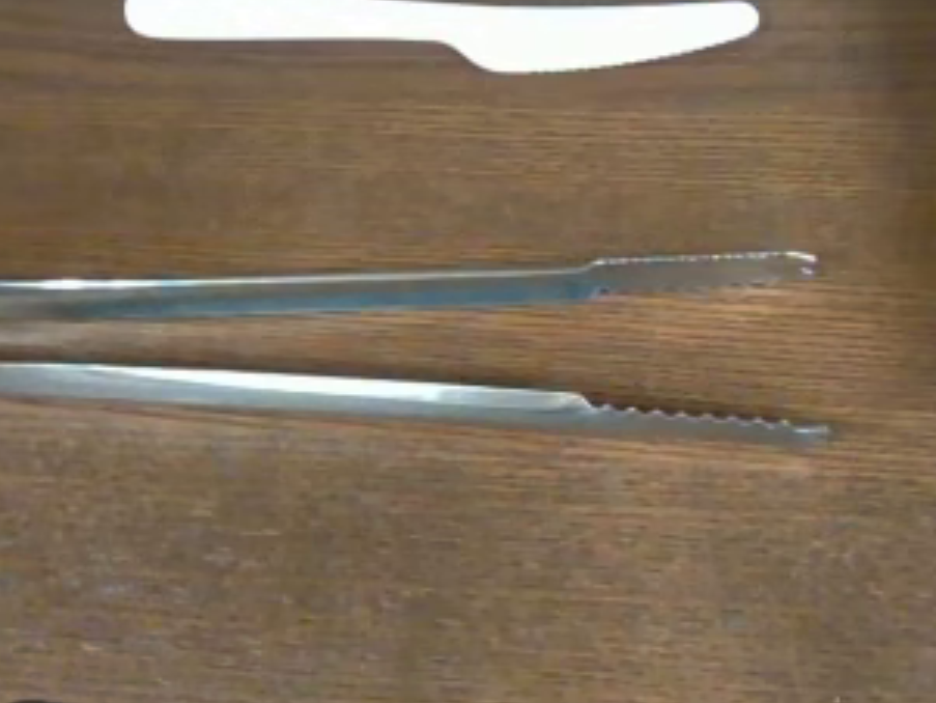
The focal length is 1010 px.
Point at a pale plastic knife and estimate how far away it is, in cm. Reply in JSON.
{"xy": [191, 7], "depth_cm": 28.6}
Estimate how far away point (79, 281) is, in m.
0.246
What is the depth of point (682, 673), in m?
0.190
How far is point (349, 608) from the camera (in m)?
0.202
